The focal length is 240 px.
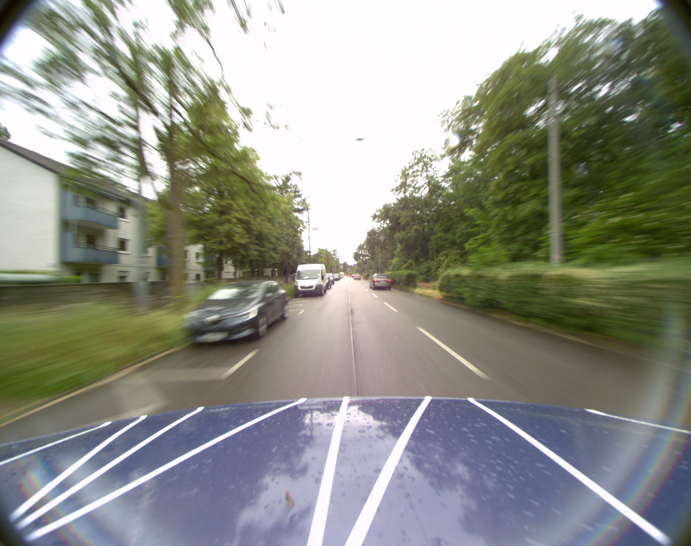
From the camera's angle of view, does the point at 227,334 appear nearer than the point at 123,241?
Yes

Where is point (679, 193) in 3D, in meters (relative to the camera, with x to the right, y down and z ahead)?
(11.67, -2.88, 8.52)

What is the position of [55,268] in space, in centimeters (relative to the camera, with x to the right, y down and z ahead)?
(-1901, -45, 1583)

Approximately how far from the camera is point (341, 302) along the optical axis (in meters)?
14.1

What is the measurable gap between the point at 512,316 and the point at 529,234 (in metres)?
9.20

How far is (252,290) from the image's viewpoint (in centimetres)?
706

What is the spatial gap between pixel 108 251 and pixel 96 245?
31.9 inches

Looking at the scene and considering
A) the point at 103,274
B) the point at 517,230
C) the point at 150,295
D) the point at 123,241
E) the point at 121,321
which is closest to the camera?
the point at 121,321

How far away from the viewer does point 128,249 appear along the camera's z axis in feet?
69.2

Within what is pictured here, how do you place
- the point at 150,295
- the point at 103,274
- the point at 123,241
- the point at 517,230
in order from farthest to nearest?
the point at 123,241 > the point at 103,274 > the point at 517,230 > the point at 150,295

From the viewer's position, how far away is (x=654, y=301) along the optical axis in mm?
3994

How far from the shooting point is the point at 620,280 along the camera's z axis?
15.0 ft

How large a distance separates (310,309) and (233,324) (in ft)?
20.1

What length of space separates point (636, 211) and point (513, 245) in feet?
19.2

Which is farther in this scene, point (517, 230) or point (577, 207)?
point (517, 230)

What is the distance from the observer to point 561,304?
5.75 meters

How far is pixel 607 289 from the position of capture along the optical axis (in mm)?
4744

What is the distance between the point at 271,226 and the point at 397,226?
22.2 m

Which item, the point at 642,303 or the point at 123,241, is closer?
the point at 642,303

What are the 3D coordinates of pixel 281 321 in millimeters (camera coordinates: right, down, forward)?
(-2307, 1590, 8519)

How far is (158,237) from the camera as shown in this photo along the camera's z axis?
1524 centimetres

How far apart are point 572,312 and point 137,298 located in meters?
13.4

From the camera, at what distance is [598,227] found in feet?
35.4
